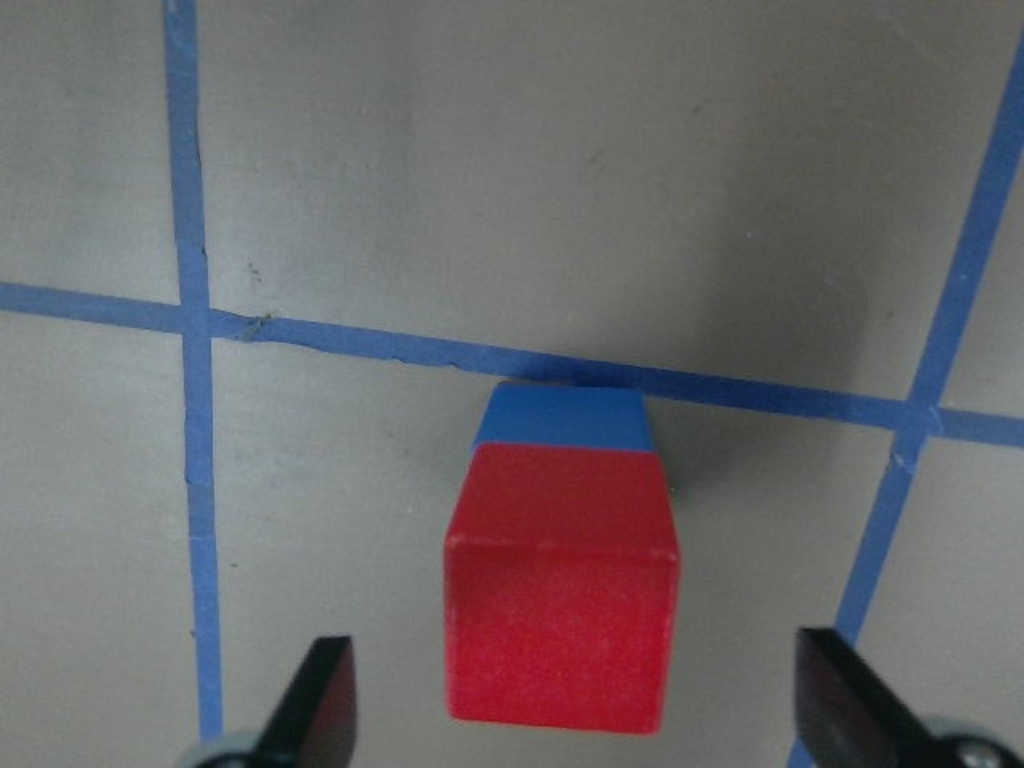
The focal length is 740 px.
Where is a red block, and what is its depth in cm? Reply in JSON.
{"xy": [560, 543], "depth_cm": 15.4}
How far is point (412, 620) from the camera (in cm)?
28.1
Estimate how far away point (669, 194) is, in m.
0.219
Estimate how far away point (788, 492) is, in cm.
24.9
